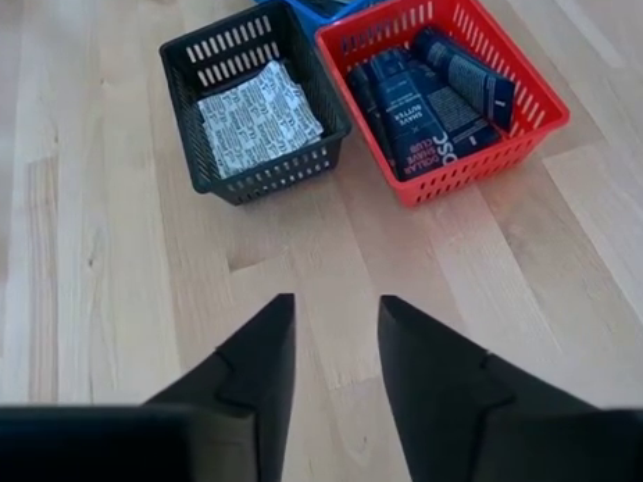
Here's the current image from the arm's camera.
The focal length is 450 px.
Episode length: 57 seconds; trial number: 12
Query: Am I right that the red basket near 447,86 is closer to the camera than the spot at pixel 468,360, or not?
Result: Nope.
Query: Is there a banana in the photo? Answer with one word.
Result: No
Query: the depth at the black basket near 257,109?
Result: 36.5cm.
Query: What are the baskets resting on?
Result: a light wooden surface
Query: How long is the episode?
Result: 57 seconds
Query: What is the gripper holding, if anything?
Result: nothing
